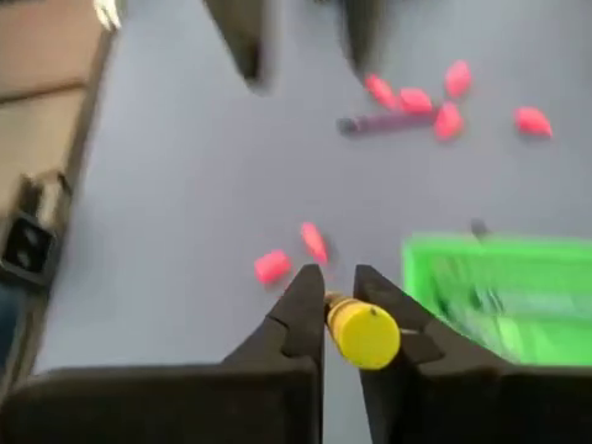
### Find the distance between the yellow crayon near (364, 333) and the camera. I need it in m. No need to be exact.
0.06

### How far back from the lens is the purple crayon near (384, 121) (m)? No need to be exact.
0.33

### Now determine: the worktop near (193, 185) or the green tray near (550, 302), which is farther from the camera?
worktop

### Tell me the distance from the viewpoint to point (169, 58). I need it in m. No need to be exact.
0.43

### How far into the scene is point (148, 35), counting from the camera (m)? No need to be exact.
0.46

### Depth of point (419, 291) from the viewer (m)? No need to be exact.
0.22

### Is the separation between point (62, 345) and the camera under 0.4 metres?
Yes.

### Report the depth value at point (230, 273). I need it in m. No need to be exact.
0.29

